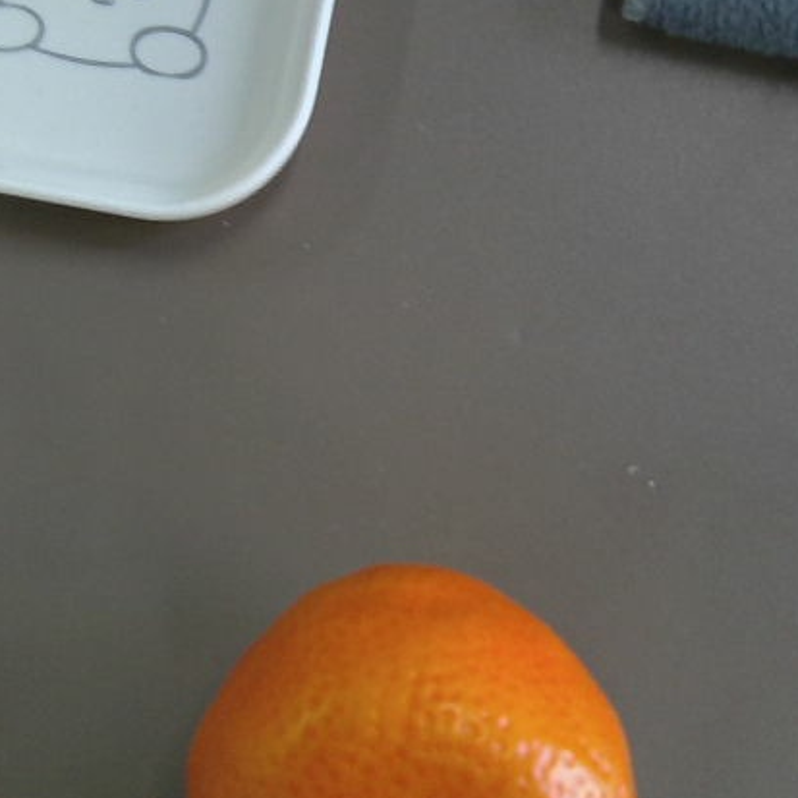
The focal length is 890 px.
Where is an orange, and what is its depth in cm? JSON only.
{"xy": [412, 704], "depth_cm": 13.1}
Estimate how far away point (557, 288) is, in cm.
20.2
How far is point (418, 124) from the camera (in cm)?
20.8
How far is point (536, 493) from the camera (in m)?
0.199
